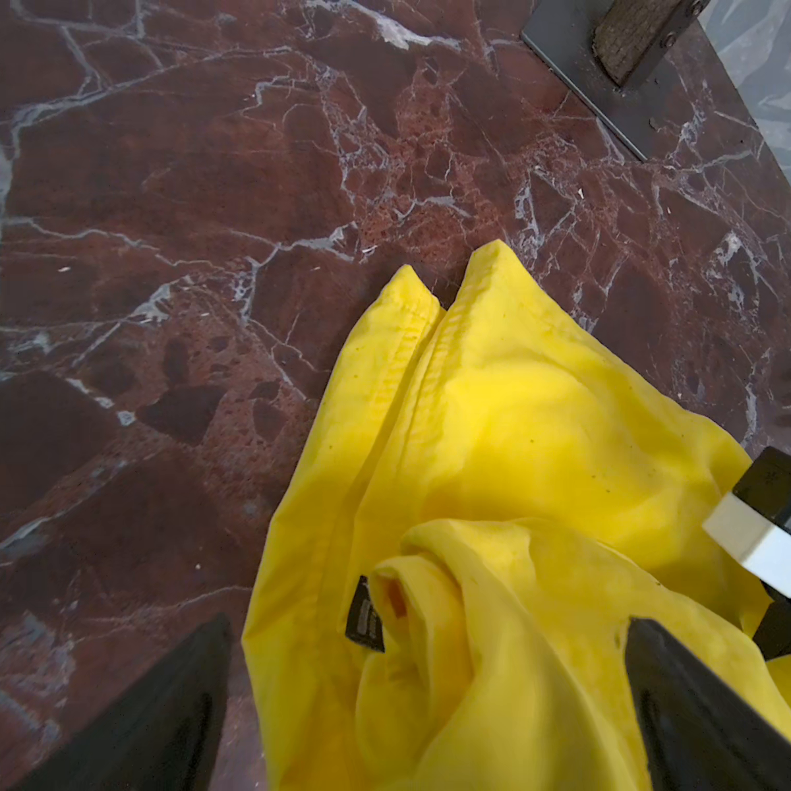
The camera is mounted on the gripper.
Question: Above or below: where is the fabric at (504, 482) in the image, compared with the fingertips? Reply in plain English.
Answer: The fabric at (504, 482) appears above the fingertips in the image.

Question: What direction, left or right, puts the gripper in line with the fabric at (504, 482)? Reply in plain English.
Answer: I'd say right.

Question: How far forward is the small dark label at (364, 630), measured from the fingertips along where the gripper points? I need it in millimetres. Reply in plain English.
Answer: That'd be 48 millimeters.

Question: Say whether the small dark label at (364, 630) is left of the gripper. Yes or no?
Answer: Yes

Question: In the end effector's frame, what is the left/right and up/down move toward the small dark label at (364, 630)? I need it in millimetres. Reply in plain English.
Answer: Shift 22 millimeters to the left and 60 millimeters down.

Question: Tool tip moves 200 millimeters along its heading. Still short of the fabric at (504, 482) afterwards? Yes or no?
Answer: No

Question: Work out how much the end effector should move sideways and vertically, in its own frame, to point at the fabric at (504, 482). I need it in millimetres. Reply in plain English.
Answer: The sideways and vertical offset from the gripper's axis to the fabric at (504, 482) is 41 millimeters to the right and 51 millimeters down.

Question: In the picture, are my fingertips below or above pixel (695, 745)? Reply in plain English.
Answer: The fingertips appear above pixel (695, 745) in the picture.

